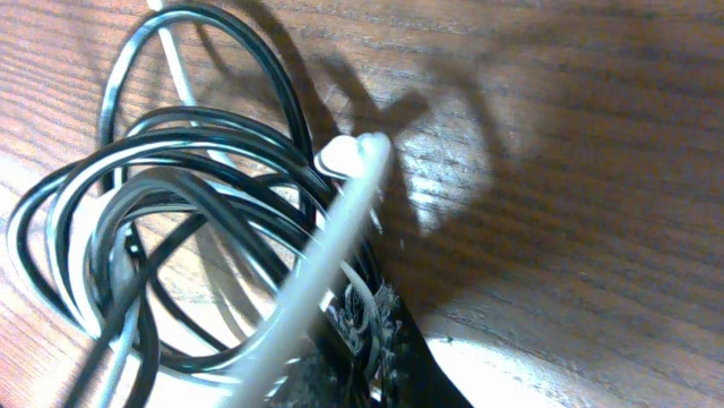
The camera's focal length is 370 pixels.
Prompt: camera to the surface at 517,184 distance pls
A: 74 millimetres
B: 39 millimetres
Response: A: 74 millimetres

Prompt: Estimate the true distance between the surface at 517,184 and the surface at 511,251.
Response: 15 millimetres.

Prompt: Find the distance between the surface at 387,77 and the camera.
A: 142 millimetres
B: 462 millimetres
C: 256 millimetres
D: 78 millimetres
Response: D: 78 millimetres

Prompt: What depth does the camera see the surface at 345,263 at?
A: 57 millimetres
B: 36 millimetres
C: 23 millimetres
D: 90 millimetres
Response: D: 90 millimetres

